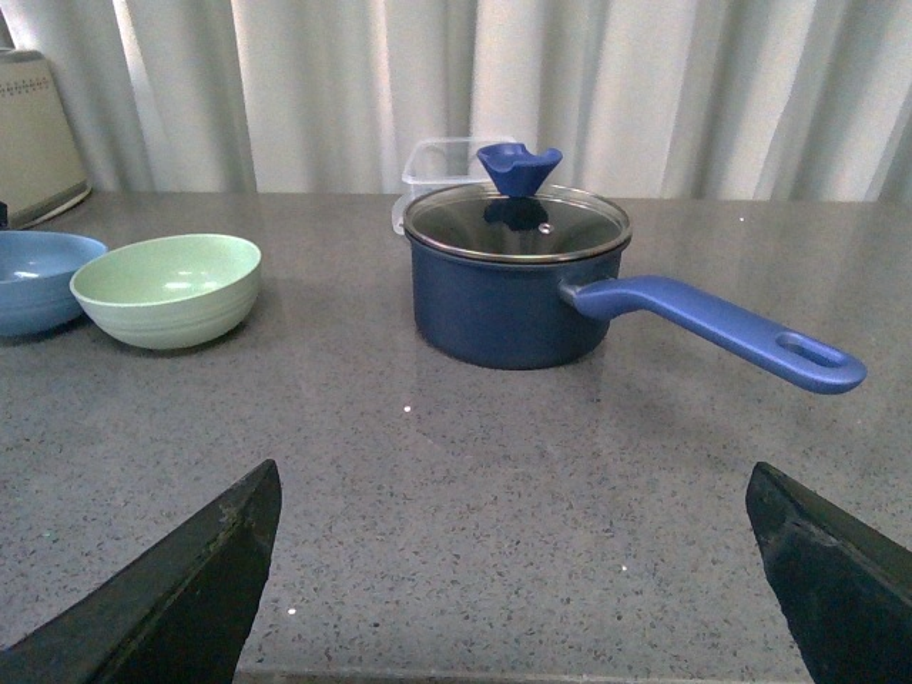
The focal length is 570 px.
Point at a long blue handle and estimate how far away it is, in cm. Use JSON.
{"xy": [795, 356], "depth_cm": 25.1}
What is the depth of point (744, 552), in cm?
27.7
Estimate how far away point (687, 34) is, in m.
0.682
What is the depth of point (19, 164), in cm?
65.9
